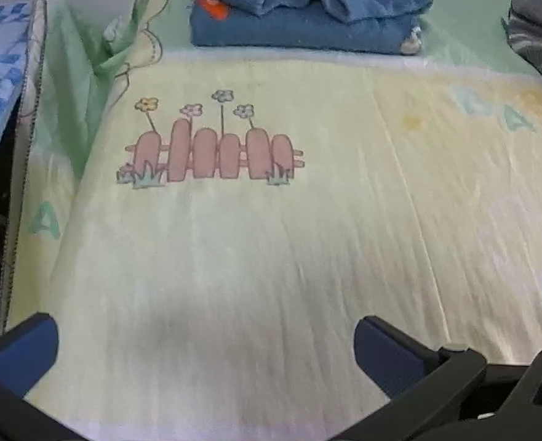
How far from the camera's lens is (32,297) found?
1.233 feet

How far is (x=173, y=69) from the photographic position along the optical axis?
0.369 meters

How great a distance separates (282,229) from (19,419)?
230 mm

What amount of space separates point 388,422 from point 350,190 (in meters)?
0.246

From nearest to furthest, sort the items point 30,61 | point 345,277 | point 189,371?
point 189,371 → point 345,277 → point 30,61

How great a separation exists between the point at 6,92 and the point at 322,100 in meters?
0.292

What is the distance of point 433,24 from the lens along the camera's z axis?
450mm

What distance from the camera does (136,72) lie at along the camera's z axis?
1.197ft

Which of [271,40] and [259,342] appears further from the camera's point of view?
[271,40]

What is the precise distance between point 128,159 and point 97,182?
2.8 cm

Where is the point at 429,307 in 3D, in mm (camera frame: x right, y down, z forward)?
(96, 52, 262)

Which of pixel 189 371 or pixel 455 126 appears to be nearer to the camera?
pixel 189 371

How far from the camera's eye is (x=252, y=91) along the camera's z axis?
14.09 inches

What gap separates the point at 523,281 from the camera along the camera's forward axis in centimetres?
27.9

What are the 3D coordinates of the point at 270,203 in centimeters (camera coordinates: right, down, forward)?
(0.0, -1.1, 29.7)

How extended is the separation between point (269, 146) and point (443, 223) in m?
0.134

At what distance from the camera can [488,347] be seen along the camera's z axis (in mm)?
250

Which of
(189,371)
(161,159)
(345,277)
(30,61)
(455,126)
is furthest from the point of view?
(30,61)

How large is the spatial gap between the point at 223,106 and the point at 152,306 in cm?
17.0

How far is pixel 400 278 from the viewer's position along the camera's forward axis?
0.894 ft

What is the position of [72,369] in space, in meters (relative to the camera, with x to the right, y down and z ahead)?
(-0.105, 0.082, 0.223)

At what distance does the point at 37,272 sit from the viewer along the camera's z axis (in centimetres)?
39.1
